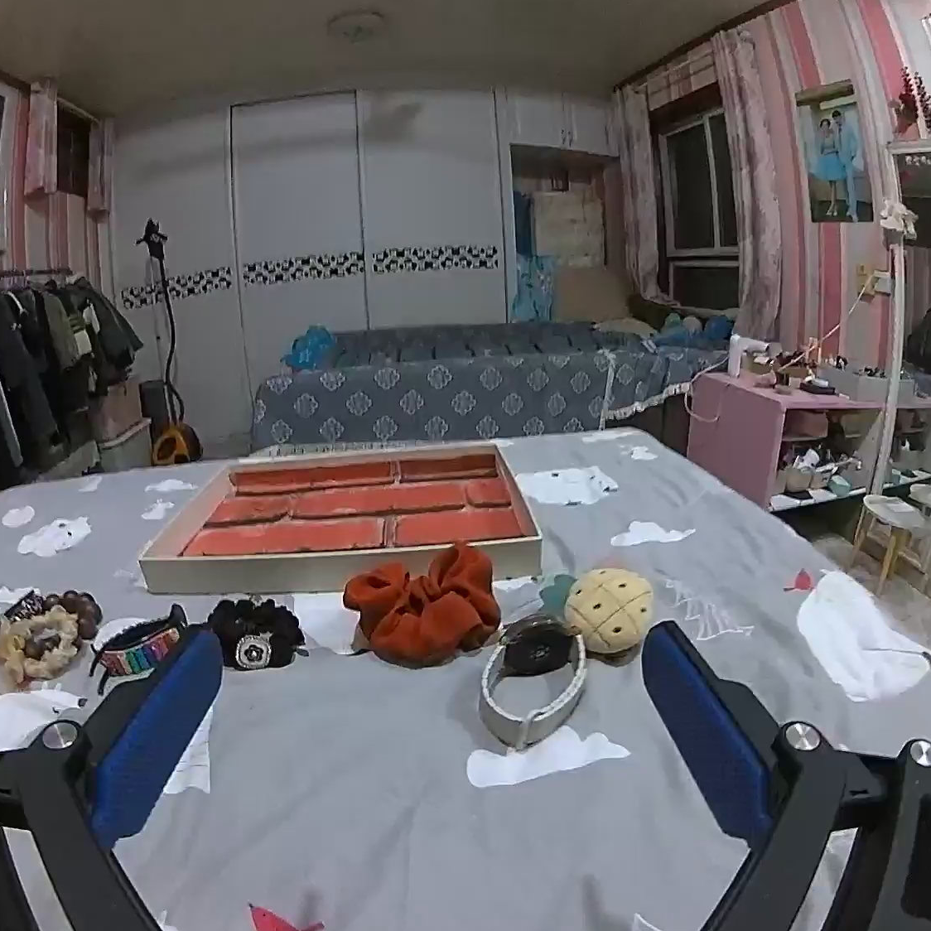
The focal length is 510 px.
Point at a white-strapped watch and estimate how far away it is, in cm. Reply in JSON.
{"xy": [541, 723], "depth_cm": 22.8}
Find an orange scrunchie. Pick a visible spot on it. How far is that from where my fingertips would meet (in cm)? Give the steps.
Where the fingertips would meet: pixel (431, 626), depth ≈ 12.9 cm
Orange scrunchie: pixel (412, 622), depth ≈ 30.3 cm
Forward = object depth - fingertip depth = 30.3 - 12.9 = 17.4 cm
Right of the fingertips ≈ -1.0 cm
Down from the fingertips ≈ 4.6 cm
Total distance = √(forward² + right² + down²) = √(17.4² + (-1.0)² + 4.6²) = 18.0 cm
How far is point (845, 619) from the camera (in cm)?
26.0
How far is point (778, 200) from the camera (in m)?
1.75
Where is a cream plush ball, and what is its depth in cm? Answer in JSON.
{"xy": [610, 603], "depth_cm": 28.3}
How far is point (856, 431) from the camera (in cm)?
156.9
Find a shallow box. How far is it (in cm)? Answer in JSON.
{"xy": [356, 509], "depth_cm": 52.2}
